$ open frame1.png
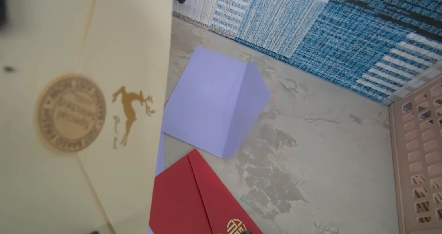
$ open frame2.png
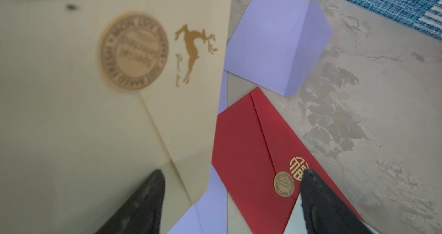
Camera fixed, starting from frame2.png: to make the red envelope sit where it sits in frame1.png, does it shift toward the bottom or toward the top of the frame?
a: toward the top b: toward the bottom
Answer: b
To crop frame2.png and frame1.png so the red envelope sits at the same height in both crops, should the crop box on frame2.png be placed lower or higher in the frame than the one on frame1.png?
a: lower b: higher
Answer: b
